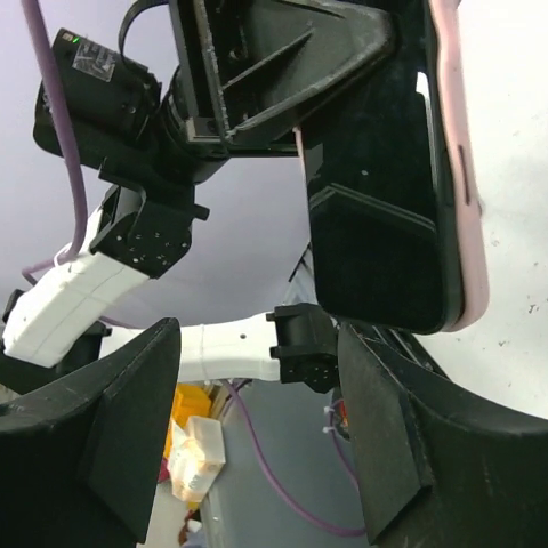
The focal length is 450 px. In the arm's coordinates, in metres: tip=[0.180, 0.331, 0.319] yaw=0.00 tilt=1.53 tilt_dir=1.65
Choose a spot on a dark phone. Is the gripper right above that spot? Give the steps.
Dark phone: at (376, 154)
Spot straight below the gripper: right of the picture
Offset right in the picture ≈ 0.044 m (as if seen from straight overhead; perspective puts the point's pixel left of the landing spot)
Offset up in the picture ≈ 0.054 m
Picture right, in the arm's axes = (cos(yaw), sin(yaw)) = (cos(0.00), sin(0.00)) = (1.000, 0.000)
Picture up, in the arm's axes = (-sin(yaw), cos(yaw)) = (0.000, 1.000)
Move = offset right × picture right + offset up × picture up = 0.044 × (1.000, 0.000) + 0.054 × (0.000, 1.000) = (0.044, 0.054) m
Goal = tip + move = (0.180, 0.331) + (0.044, 0.054) = (0.224, 0.385) m
Length of the move = √(0.044² + 0.054²) = 0.070 m
Lined up (within 0.02 m)? 0.070 ≥ 0.02, so no
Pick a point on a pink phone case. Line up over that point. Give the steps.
Pink phone case: at (451, 120)
Spot straight below the gripper: right of the picture
Offset right in the picture ≈ 0.071 m (as if seen from straight overhead; perspective puts the point's pixel left of the landing spot)
Offset up in the picture ≈ 0.044 m
Picture right, in the arm's axes = (cos(yaw), sin(yaw)) = (cos(0.00), sin(0.00)) = (1.000, 0.000)
Picture up, in the arm's axes = (-sin(yaw), cos(yaw)) = (0.000, 1.000)
Move = offset right × picture right + offset up × picture up = 0.071 × (1.000, 0.000) + 0.044 × (0.000, 1.000) = (0.071, 0.044) m
Goal = tip + move = (0.180, 0.331) + (0.071, 0.044) = (0.251, 0.375) m
Length of the move = √(0.071² + 0.044²) = 0.084 m
Lined up to begin with (within 0.02 m)? 0.084 ≥ 0.02, so no
